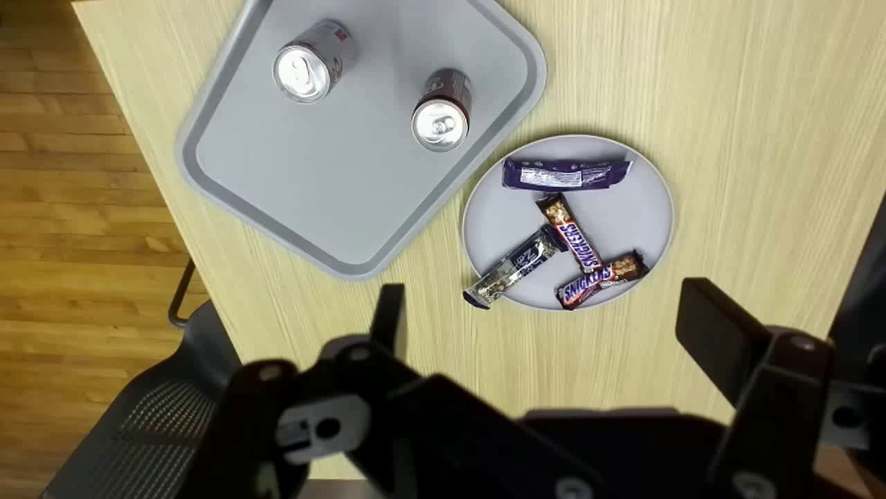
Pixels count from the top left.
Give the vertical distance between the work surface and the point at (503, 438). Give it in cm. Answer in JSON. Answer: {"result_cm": 52.2}
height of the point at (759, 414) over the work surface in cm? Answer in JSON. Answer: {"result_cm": 51.5}
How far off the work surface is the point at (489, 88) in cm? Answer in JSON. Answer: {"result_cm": 0.0}
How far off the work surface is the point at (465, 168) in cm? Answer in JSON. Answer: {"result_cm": 1.7}
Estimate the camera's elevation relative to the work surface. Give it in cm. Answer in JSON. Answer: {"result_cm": 57.2}
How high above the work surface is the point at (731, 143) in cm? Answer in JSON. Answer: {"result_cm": 0.0}
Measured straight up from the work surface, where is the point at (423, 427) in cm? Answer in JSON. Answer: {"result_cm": 52.0}
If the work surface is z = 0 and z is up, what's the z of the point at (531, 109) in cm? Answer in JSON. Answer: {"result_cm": 1.7}
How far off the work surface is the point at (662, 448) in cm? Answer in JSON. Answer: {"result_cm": 51.9}
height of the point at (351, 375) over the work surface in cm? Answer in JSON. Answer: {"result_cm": 50.2}
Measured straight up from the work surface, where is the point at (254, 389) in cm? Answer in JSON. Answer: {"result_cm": 50.9}
